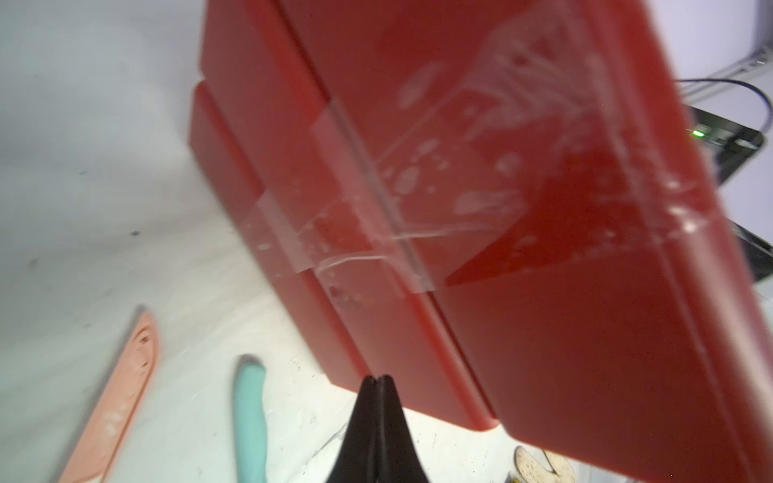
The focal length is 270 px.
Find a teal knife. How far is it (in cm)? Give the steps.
Position in the image: (250, 417)
Endpoints: (233, 419), (265, 418)
Apparent span = √((265 - 233)² + (419 - 418)²) = 32 px
True span ≈ 2.0 cm
Distance = focal length × true span / apparent span = 270 × 2.0 / 32 = 16.9 cm
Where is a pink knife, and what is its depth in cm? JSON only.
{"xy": [121, 397], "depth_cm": 14.9}
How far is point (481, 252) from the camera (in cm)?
8.0
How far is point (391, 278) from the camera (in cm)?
11.0
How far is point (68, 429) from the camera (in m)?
0.137
